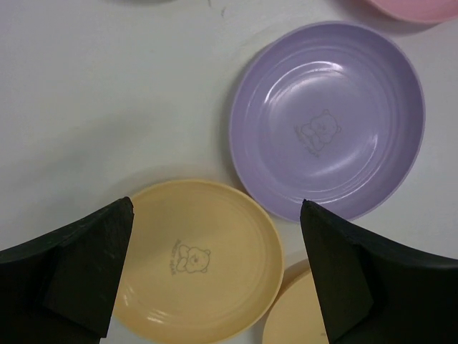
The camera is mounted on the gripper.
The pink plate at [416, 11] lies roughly 0.283 m from the fingertips.
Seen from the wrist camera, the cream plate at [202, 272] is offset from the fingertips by 0.026 m to the left.
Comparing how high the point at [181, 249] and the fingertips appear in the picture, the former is lower.
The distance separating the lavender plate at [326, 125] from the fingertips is 0.192 m.
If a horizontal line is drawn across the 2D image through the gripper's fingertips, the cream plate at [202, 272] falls below it.
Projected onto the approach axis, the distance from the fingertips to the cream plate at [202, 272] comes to 0.036 m.
